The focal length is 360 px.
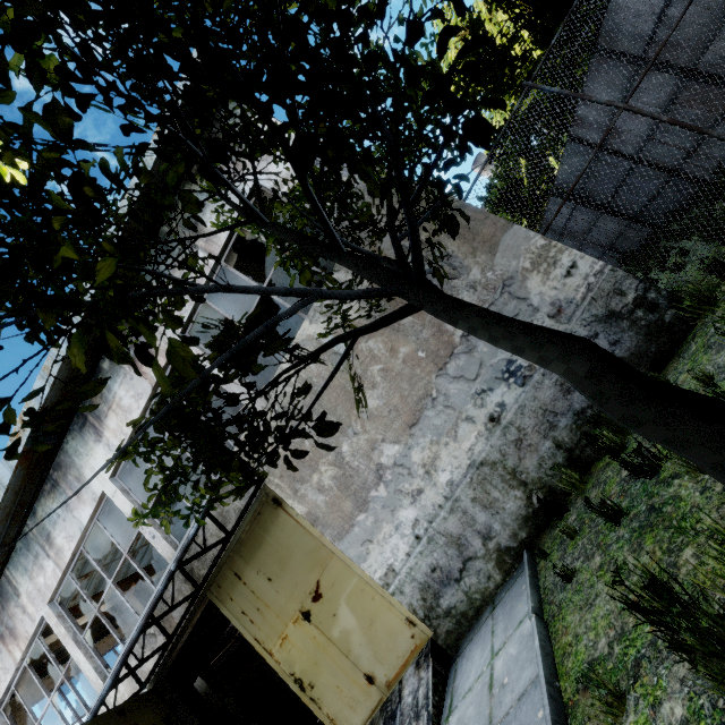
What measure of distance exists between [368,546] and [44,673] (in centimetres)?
1397

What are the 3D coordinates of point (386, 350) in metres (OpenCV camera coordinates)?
(0.44, -0.21, 6.52)

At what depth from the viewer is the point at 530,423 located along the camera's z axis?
566 centimetres

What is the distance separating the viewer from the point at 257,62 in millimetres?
2365

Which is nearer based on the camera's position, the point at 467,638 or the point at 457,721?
the point at 457,721

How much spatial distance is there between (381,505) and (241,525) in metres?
3.07

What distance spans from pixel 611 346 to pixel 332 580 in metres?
6.15

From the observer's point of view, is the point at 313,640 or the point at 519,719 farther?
the point at 313,640

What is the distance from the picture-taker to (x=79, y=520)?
30.0 ft

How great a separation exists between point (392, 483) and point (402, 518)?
2.01 ft

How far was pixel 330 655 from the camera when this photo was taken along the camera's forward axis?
21.9 feet

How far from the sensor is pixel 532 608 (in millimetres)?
4070

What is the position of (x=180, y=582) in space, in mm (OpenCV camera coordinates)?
(-3997, 4844, 7969)

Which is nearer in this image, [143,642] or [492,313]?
[492,313]

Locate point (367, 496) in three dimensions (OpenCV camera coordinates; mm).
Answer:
(92, 2424, 6547)

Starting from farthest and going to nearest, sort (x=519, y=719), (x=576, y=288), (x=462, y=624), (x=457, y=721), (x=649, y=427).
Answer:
(x=462, y=624)
(x=576, y=288)
(x=457, y=721)
(x=519, y=719)
(x=649, y=427)

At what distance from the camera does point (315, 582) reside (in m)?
6.82

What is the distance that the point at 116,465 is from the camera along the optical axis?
8.82 m

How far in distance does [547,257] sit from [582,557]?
164 inches

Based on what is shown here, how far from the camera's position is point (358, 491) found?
6.61 meters

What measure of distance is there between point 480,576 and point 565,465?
2.25 m

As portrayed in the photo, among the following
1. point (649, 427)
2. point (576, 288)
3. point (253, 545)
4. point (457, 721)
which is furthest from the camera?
point (253, 545)

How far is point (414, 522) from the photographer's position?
6.24m
